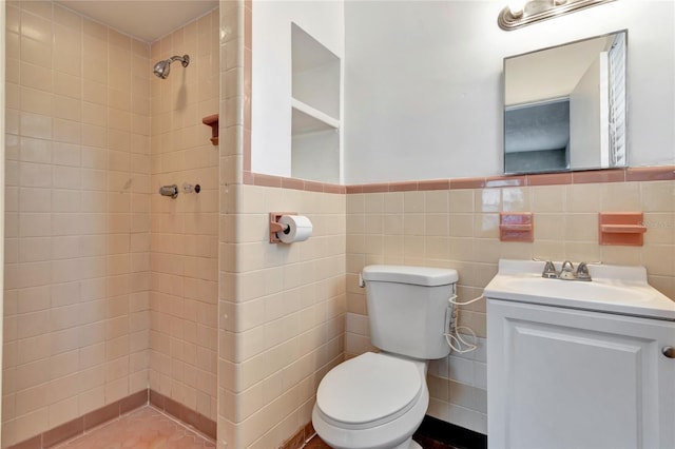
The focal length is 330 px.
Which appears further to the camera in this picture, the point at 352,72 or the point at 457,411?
the point at 352,72

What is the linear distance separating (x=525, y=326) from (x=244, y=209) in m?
1.06

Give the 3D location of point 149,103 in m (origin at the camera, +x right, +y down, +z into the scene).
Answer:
(-1.17, -0.75, 2.03)

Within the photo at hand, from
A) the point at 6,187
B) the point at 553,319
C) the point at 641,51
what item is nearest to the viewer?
the point at 553,319

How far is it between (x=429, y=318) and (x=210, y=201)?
4.09 feet

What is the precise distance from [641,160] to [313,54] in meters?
1.60

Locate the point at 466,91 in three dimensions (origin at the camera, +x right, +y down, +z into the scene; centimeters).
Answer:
(62, -64, 157)

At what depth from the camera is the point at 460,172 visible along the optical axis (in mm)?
1578

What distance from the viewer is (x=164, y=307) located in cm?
194

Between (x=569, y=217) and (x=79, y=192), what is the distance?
7.73 feet

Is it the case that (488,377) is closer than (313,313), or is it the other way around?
(488,377)

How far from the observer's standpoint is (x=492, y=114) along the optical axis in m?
1.51

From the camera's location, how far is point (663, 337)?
0.89 m

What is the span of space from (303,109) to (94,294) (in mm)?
1507

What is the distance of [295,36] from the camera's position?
5.43ft

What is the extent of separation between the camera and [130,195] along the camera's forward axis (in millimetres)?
1931

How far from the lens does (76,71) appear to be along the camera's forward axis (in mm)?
1711

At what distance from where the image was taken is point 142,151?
2.00 meters

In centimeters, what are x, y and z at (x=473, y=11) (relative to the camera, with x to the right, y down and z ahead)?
(65, -102, 156)

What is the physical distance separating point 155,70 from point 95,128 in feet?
1.50

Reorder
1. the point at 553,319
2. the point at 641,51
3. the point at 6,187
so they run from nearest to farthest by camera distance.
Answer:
the point at 553,319 < the point at 641,51 < the point at 6,187

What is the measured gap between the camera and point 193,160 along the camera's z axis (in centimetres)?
181
